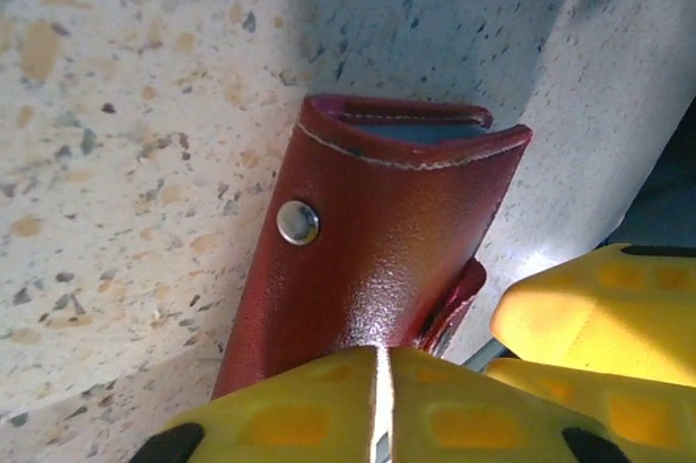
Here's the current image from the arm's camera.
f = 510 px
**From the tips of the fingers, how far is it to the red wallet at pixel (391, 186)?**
4.0 cm

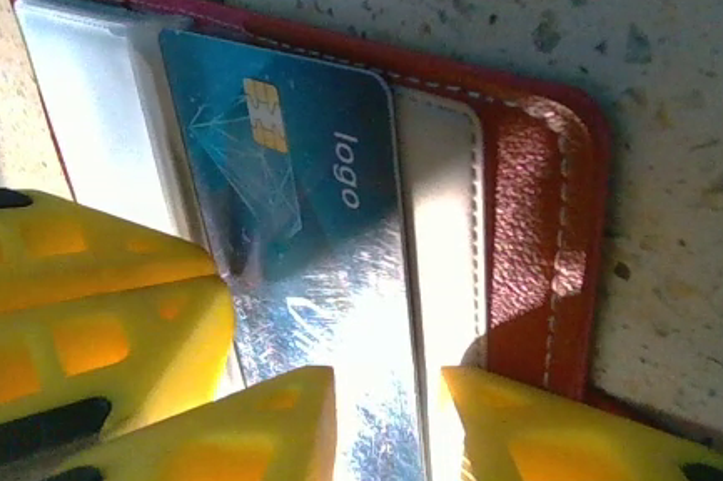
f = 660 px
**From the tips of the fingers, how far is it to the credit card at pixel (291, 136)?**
4.0 cm

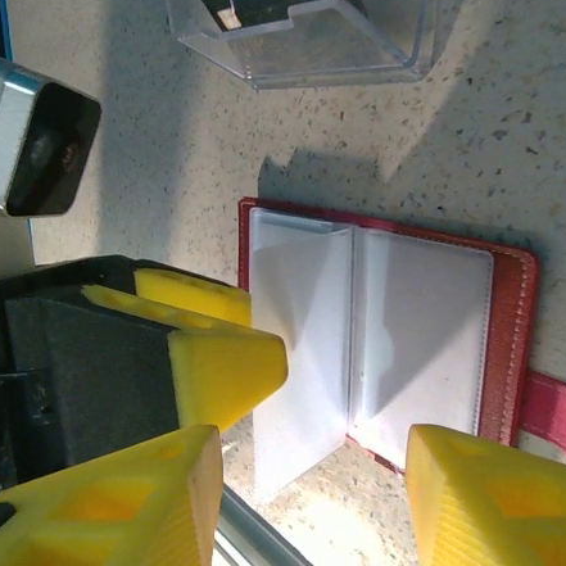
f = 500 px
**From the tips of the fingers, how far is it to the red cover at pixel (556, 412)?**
10.2 cm

